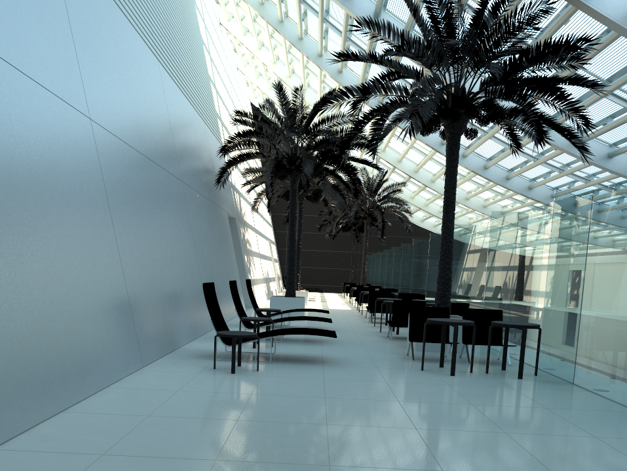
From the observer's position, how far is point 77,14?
822cm

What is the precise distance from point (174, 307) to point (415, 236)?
33.3 metres

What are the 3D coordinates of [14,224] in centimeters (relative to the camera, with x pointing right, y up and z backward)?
(-262, 9, -509)

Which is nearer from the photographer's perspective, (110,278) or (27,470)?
(27,470)

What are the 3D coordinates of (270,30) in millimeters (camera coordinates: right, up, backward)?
(-1856, 8693, -26897)

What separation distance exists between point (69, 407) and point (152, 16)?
33.9 ft

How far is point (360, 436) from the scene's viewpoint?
15.3 ft

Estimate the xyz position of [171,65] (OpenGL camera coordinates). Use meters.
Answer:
(-3.34, 3.89, -14.36)

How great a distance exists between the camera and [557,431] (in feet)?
16.8

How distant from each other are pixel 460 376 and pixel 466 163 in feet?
53.3

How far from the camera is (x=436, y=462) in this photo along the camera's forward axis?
4.06 m

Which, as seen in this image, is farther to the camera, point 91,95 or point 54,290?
point 91,95

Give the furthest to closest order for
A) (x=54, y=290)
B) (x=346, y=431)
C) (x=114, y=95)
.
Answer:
(x=114, y=95) > (x=54, y=290) > (x=346, y=431)

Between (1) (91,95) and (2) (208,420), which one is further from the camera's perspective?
(1) (91,95)

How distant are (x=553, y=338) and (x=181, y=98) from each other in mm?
10719

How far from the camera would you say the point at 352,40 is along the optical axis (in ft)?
66.8

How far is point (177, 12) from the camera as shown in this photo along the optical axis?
55.9 ft

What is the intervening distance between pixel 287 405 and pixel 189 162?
952cm

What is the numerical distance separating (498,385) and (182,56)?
12.6m

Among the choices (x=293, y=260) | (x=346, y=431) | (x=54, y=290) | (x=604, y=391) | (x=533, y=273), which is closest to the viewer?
(x=346, y=431)

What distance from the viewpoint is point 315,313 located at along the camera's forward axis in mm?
19273

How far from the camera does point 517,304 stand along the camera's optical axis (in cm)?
1027

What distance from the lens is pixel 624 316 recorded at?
22.0 ft
